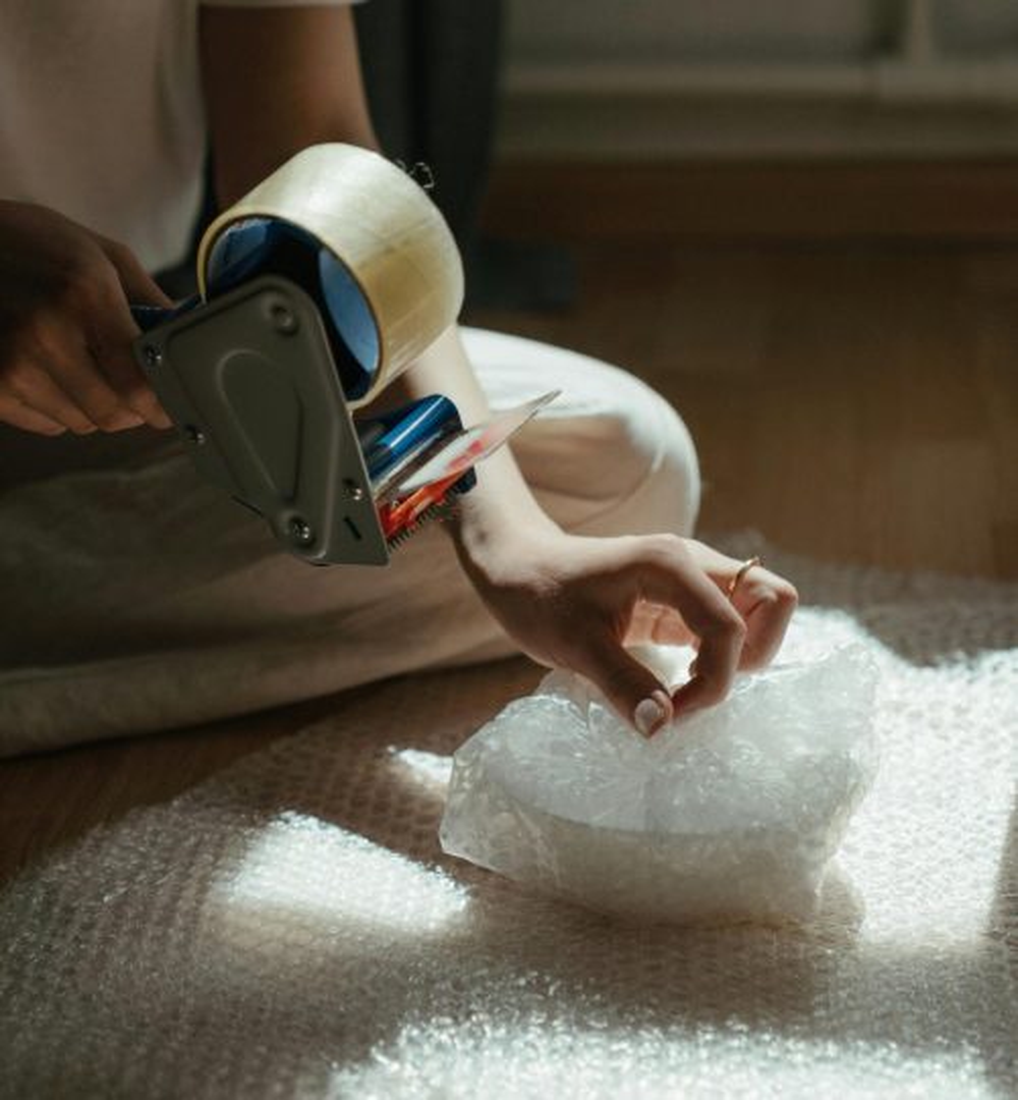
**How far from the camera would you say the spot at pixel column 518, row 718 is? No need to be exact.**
Approx. 1.3 m.

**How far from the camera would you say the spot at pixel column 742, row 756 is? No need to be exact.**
Approx. 1.2 m.

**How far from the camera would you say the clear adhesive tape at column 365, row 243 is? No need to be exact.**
Approx. 1.0 m.

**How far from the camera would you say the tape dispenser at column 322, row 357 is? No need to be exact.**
Approx. 1.0 m.

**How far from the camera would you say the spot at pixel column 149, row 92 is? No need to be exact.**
Approx. 1.4 m.

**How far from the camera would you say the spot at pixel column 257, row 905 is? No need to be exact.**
Approx. 1.2 m.

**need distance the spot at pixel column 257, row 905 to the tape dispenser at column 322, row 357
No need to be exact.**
Approx. 0.3 m.

